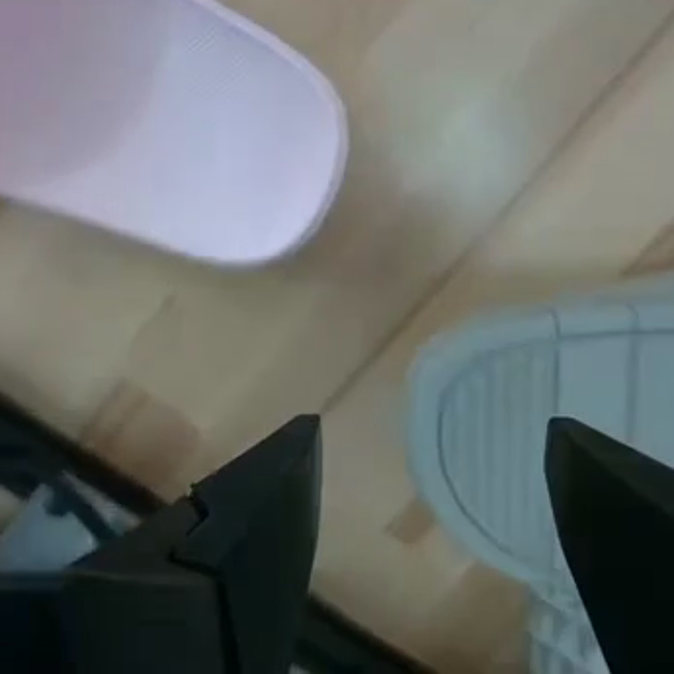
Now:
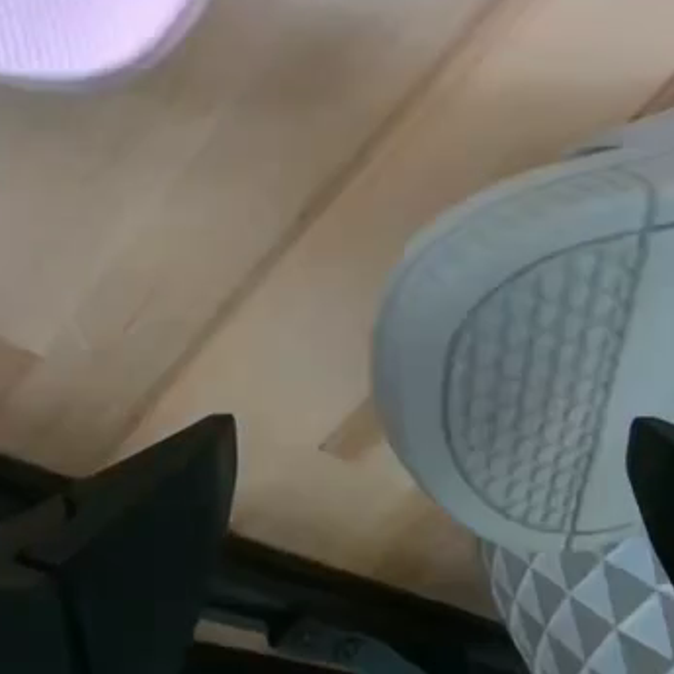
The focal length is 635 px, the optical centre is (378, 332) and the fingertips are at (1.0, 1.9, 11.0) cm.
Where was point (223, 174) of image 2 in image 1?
[330, 321]
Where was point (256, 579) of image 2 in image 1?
[328, 633]
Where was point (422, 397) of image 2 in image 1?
[426, 440]
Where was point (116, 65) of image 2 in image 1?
[277, 253]
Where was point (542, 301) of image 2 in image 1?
[495, 383]
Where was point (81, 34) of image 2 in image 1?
[262, 237]
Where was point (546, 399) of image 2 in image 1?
[508, 450]
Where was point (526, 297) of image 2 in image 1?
[484, 380]
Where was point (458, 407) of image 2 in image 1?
[448, 449]
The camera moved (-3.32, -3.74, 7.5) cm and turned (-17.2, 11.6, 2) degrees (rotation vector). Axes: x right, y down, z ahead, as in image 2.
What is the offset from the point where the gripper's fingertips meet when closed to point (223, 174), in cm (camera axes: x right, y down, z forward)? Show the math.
Match in image 1: (330, 321)
Lens distortion: small
Without the rotation = (330, 321) rotated by (17.2, -11.6, -2) degrees = (186, 123)
Shift in y = 123 - 174 = -51 px
Pixels from centre = 123 - 332 = -209 px
Depth = (focal length · move down - pixels from centre · move ahead) / shift = (635 · (-3.74) - (-209) · 7.5) / (-51) = (-2374.9 - (-1567.5)) / (-51) = -807.4 / (-51) = 15.8 cm
Right of the camera = (x - centre x) · depth / focal length = (223 - 378) · 15.8 / 635 = -3.9 cm
Down from the camera = (y - centre y) · depth / focal length = (174 - 332) · 15.8 / 635 = -3.9 cm
From the fingertips = (right, down, depth) - fingertips = (-3.9, -3.9, 15.8) - (1.0, 1.9, 11.0) = (-4.9, -5.8, 4.8) cm
If I closed now, would that point be between the fingertips? no
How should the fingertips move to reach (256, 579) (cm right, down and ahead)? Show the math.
Match in image 1: (328, 633)
Lens distortion: small
Without the rotation = (328, 633) rotated by (17.2, -11.6, -2) degrees = (211, 432)
Shift in y = 432 - 579 = -147 px
Pixels from centre = 432 - 332 = 100 px
Depth = (focal length · move down - pixels from centre · move ahead) / shift = (635 · (-3.74) - 100 · 7.5) / (-147) = (-2374.9 - 750) / (-147) = -3124.9 / (-147) = 21.3 cm
Right of the camera = (x - centre x) · depth / focal length = (256 - 378) · 21.3 / 635 = -4.1 cm
Down from the camera = (y - centre y) · depth / focal length = (579 - 332) · 21.3 / 635 = 8.3 cm
From the fingertips = (right, down, depth) - fingertips = (-4.1, 8.3, 21.3) - (1.0, 1.9, 11.0) = (-5.1, 6.4, 10.3) cm
If I closed now, would that point be between the fingertips? no
